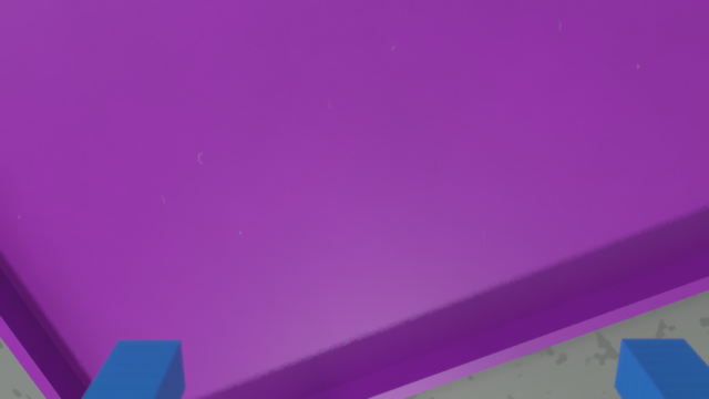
Report the point-to-point distance between the spot at pixel (335, 389) and the tray located at (343, 184).
A. 11.4 cm
B. 8.0 cm
B

Distance from camera: which is greater, the spot at pixel (125, 28) or the spot at pixel (433, 329)?
A. the spot at pixel (433, 329)
B. the spot at pixel (125, 28)
A

Can you estimate how far the spot at pixel (640, 207) is from the spot at pixel (248, 87)?
A. 13.4 cm
B. 24.2 cm
A

